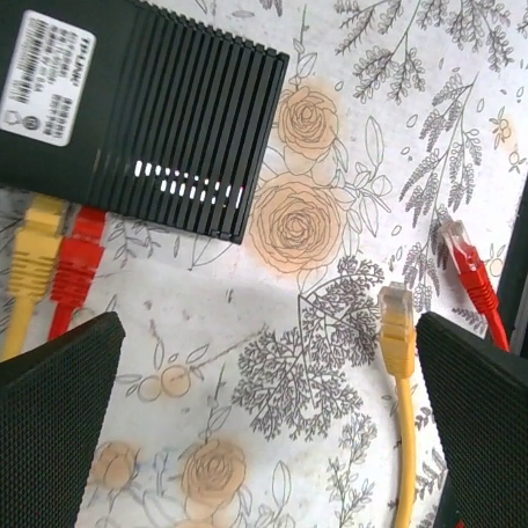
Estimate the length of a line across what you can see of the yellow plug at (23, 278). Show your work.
Physical span ~ 1.2 cm
Opposite edges: (11, 275), (48, 284)
Apparent span = sqrt((48 - 11)**2 + (284 - 275)**2) = 38 px
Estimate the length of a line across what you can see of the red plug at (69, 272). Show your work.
Physical span ~ 1.2 cm
Opposite edges: (55, 268), (91, 280)
Apparent span = sqrt((91 - 55)**2 + (280 - 268)**2) = 38 px
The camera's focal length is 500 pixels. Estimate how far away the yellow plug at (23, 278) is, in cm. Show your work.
Depth = focal length * physical span / apparent span = 500 * 1.2 / 38 = 15.8 cm
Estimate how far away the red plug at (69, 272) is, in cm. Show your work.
Depth = focal length * physical span / apparent span = 500 * 1.2 / 38 = 15.8 cm
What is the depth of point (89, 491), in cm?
18.7
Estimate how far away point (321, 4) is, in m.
0.20
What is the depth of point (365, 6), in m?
0.20
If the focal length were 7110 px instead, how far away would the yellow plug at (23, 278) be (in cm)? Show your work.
Depth = focal length * physical span / apparent span = 7110 * 1.2 / 38 = 224.5 cm
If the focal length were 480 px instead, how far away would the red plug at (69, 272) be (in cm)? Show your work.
Depth = focal length * physical span / apparent span = 480 * 1.2 / 38 = 15.2 cm
